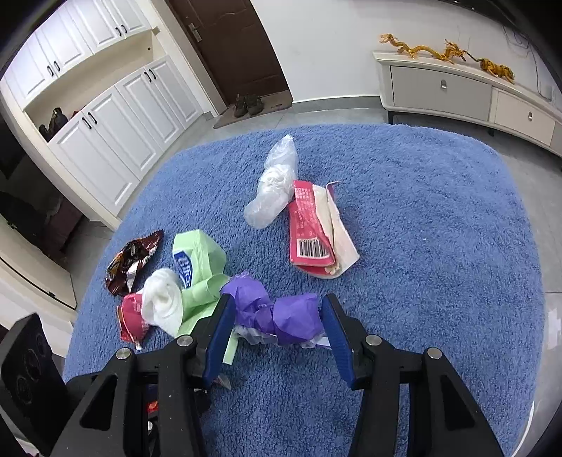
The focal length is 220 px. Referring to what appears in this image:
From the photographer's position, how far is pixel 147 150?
1.44 metres

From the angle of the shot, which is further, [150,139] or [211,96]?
[211,96]

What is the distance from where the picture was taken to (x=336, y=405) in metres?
0.10

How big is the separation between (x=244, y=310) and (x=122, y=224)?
348mm

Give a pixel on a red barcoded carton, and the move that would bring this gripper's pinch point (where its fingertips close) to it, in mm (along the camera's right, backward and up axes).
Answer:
[311,229], offset (22, -15, 47)

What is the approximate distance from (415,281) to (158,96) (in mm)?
2166

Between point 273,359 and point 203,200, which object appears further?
point 203,200

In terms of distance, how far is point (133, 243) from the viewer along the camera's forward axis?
8.67 inches

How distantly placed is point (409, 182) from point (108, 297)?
38.7cm

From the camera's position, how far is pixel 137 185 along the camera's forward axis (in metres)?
1.44

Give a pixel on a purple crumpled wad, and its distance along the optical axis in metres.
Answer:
(291, 318), 0.110 metres

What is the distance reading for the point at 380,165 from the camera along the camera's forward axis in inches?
7.26

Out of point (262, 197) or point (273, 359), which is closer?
point (273, 359)

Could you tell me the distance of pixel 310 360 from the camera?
121 mm

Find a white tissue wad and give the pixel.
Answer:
(161,299)

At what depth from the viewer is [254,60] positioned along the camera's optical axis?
1.47 m

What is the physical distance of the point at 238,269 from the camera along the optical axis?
178 mm

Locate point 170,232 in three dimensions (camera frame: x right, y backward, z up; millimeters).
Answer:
(-132, -246, 15)

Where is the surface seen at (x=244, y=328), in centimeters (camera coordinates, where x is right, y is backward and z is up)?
(-1.9, -12.1, -5.0)

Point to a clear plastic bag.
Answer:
[273,186]

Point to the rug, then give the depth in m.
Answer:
(421, 246), 0.132 m

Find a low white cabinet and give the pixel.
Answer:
(456, 91)

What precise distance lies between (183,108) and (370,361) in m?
2.32
